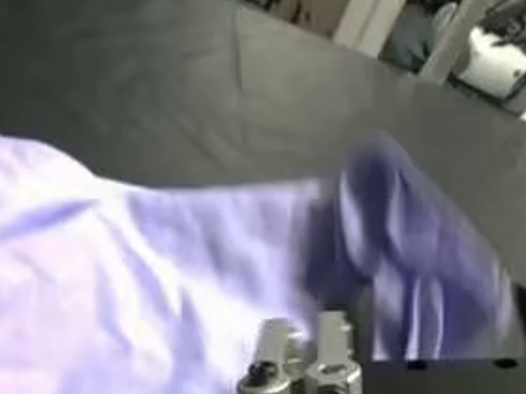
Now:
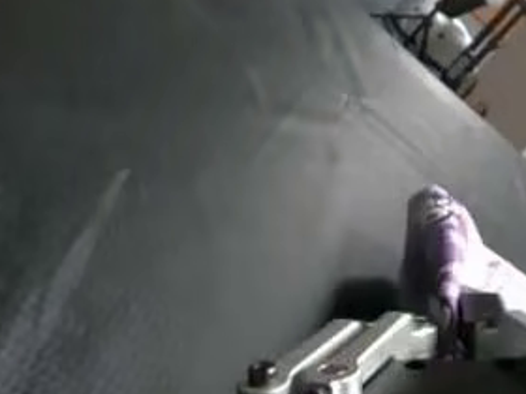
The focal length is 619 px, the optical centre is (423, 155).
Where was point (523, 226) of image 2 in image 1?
[221, 84]
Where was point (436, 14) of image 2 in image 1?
out of view
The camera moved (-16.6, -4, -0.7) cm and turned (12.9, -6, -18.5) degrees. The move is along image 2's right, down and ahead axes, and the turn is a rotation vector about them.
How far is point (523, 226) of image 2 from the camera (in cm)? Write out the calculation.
Match in image 1: (221, 84)
Lens distortion: small
Without the rotation = (221, 84) rotated by (-12.9, 6, 18.5) degrees = (301, 174)
Disparity in x = 301 − 523 = -222 px
Pixels from centre = 301 − 423 = -122 px
Depth = (focal length × move right − pixels from centre × move ahead) ÷ disparity = (619 × (-16.6) − (-122) × (-0.7)) ÷ (-222) = (-10275.4 − 85.4) ÷ (-222) = -10360.8 ÷ (-222) = 46.7 cm
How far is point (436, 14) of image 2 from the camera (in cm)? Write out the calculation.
Match in image 1: out of view, so can't triangulate
Estimated depth ≈ 378.1 cm
